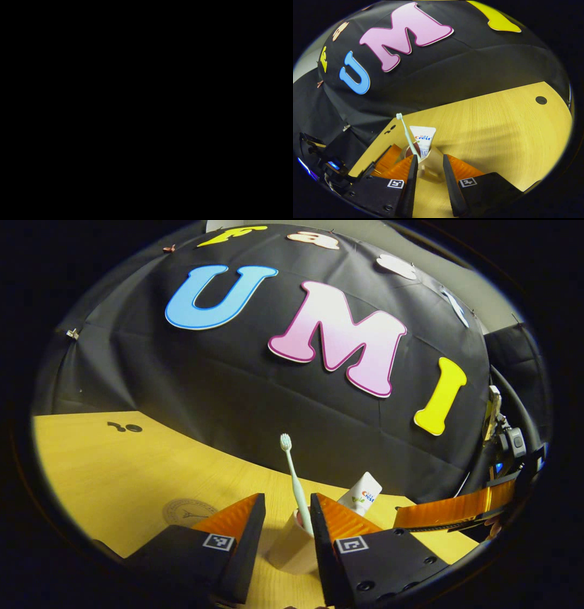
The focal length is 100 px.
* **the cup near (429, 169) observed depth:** 159 millimetres
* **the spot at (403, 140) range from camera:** 420 millimetres
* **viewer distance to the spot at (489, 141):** 217 millimetres
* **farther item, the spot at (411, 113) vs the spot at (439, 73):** the spot at (411, 113)
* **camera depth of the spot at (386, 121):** 782 millimetres
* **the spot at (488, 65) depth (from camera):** 300 millimetres
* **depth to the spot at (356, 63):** 349 millimetres
